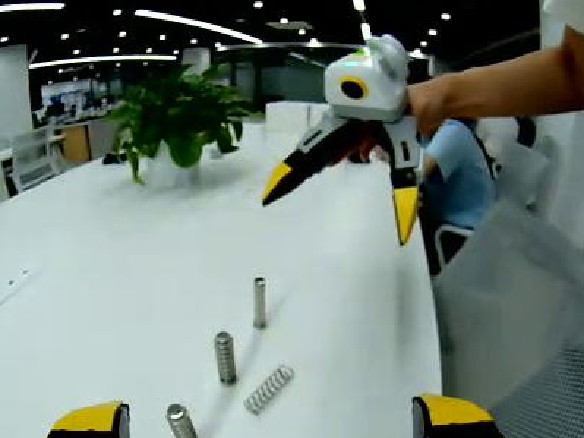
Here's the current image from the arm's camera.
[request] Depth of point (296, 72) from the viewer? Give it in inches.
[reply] 213.3 in
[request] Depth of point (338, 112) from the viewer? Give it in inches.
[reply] 12.6 in
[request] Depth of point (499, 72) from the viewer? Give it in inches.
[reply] 11.5 in
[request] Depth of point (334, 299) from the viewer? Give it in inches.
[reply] 14.6 in
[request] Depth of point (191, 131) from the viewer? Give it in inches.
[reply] 25.9 in
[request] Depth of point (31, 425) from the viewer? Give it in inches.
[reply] 6.2 in
